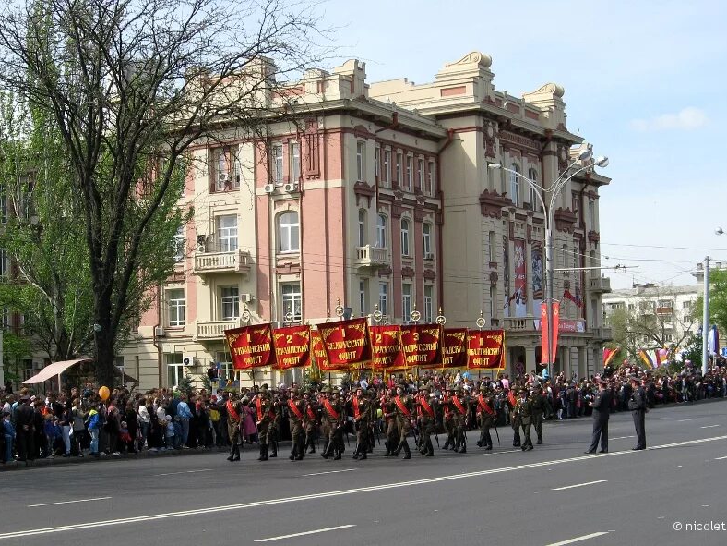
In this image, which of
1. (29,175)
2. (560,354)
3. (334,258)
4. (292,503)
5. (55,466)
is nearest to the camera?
(292,503)

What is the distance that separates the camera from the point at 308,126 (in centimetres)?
3752

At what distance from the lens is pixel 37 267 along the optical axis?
47.3 meters

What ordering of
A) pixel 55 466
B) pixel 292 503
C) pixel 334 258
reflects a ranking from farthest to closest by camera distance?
pixel 334 258
pixel 55 466
pixel 292 503

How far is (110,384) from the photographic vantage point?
34161 millimetres

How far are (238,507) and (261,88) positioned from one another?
16661 mm

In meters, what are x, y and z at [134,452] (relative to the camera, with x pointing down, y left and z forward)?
(4.39, 5.62, 32.33)

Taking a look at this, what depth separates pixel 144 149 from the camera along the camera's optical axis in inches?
1371

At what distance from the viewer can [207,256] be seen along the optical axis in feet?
198

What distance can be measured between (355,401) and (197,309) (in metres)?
30.6

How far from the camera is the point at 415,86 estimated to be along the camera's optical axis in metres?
67.7

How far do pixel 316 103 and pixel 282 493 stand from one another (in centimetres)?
3739

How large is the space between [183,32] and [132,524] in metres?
18.5

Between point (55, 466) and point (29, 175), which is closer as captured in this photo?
point (55, 466)

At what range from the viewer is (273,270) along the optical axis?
59.9 metres

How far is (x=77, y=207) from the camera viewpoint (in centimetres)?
4572

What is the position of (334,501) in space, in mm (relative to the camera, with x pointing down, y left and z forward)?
(3188, 407, 18481)

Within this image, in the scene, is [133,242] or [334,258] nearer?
[133,242]

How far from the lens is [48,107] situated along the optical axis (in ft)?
105

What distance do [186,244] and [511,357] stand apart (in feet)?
61.3

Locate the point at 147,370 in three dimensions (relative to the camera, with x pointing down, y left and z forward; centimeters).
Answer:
(474, 1049, 6397)

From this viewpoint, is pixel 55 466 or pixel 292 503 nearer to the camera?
pixel 292 503

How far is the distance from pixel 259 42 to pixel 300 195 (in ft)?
88.2
